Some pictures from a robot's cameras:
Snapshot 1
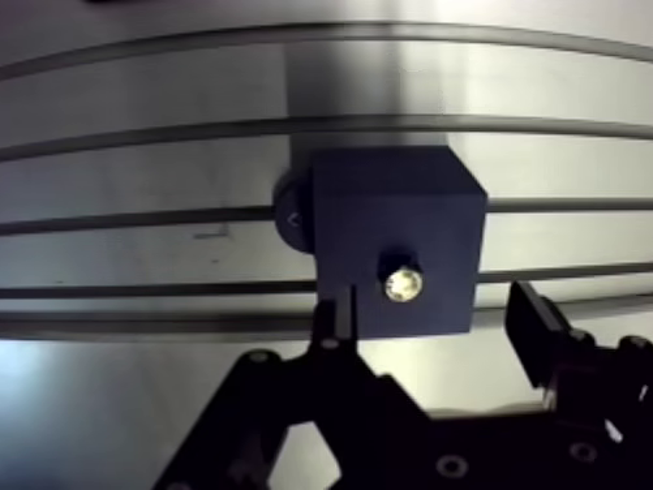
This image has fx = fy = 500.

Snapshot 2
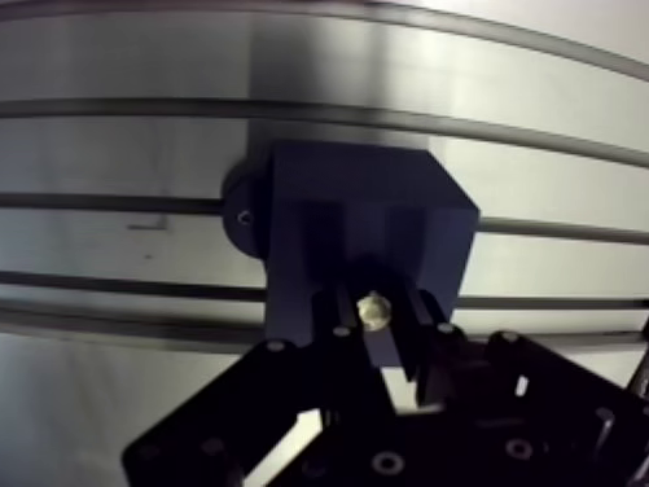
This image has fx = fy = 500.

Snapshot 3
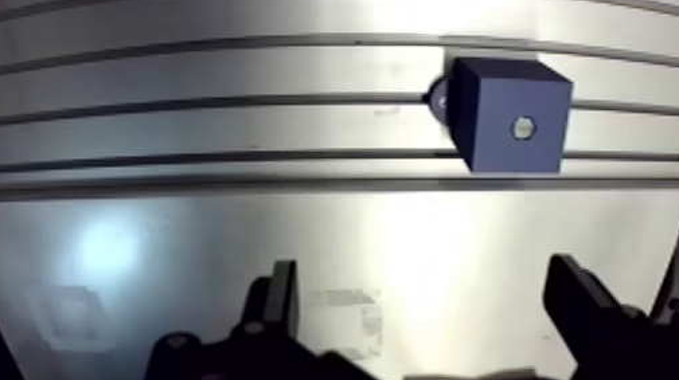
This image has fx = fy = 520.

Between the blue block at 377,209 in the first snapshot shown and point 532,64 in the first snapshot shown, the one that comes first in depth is the blue block at 377,209 in the first snapshot shown.
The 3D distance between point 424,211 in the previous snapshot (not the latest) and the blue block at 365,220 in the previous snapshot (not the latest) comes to 2.1 cm.
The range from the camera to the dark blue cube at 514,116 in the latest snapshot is 35.6 cm.
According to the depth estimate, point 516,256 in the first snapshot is 29.9 cm from the camera.
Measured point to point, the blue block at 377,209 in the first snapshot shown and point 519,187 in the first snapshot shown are 11.7 cm apart.
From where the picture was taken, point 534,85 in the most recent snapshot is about 34.6 cm away.
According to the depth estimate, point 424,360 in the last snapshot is 54.3 cm from the camera.
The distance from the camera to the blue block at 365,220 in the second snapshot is 17.1 cm.
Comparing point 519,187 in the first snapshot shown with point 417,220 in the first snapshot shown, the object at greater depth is point 519,187 in the first snapshot shown.
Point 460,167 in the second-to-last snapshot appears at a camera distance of 24.0 cm.
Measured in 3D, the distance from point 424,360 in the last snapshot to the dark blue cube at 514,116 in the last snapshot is 30.8 cm.
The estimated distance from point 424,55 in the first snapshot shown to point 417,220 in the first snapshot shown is 9.4 cm.
